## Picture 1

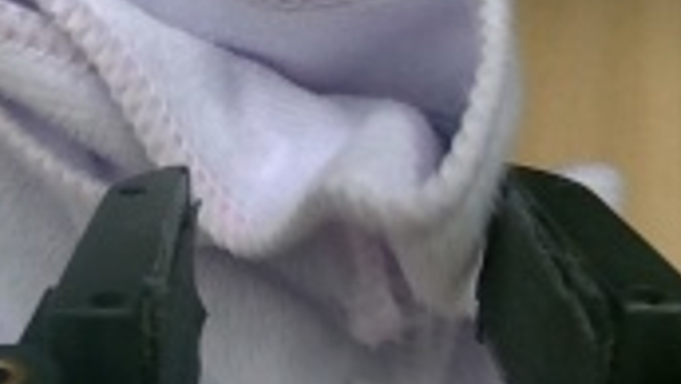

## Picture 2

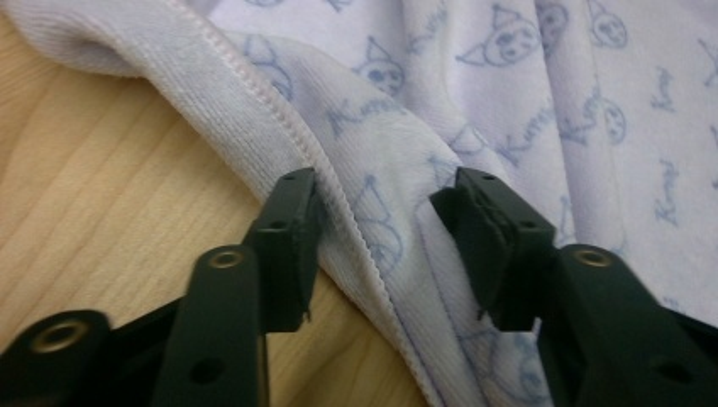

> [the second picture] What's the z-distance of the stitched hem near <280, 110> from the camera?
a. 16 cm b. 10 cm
b
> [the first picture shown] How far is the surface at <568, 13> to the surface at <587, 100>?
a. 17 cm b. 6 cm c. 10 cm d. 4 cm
d
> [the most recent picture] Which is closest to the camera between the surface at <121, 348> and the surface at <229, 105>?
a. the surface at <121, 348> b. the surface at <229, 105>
a
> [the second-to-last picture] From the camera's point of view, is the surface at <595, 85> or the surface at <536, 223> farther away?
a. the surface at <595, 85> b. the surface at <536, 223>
a
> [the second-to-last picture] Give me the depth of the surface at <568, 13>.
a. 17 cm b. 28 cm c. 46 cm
b
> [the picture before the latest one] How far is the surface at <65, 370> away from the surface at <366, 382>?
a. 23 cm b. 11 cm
b
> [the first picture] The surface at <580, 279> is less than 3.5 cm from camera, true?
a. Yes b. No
b
